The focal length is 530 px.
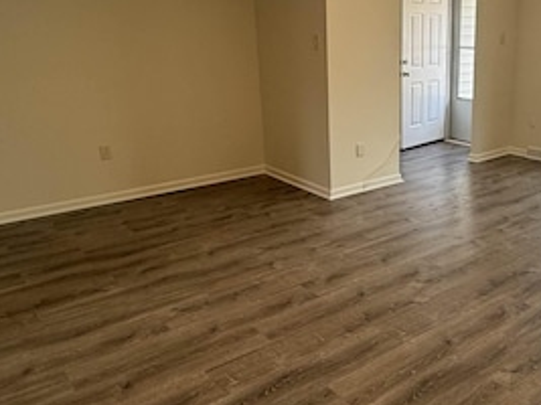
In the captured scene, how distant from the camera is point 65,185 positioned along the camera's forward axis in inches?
184

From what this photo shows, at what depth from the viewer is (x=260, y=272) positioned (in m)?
3.32

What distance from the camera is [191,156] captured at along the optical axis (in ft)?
16.7

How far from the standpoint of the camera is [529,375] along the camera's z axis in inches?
82.1

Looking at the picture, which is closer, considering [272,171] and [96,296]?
[96,296]

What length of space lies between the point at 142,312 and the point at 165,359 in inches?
18.9

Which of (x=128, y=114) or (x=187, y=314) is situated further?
(x=128, y=114)

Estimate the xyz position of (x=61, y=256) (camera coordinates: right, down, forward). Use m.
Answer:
(-1.24, 0.33, 3.85)

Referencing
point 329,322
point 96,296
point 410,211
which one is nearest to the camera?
point 329,322

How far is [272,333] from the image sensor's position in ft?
8.75

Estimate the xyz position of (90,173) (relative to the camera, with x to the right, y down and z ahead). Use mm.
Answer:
(-1342, -253, 4719)

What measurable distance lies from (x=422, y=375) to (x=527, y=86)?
13.9 feet

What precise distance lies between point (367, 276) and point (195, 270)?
41.2 inches

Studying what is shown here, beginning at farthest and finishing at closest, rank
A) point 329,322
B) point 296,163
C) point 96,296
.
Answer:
point 296,163 → point 96,296 → point 329,322

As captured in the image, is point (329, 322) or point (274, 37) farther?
point (274, 37)

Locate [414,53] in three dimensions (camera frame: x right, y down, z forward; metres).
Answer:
(1.67, -1.72, 5.81)

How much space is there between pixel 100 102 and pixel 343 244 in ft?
7.57

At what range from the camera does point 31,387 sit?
253 cm

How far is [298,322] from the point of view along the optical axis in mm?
2720

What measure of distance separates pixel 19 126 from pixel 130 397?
8.97 ft

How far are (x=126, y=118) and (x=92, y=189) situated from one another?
0.63 m

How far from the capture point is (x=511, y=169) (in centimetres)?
501

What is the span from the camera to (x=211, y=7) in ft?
15.7
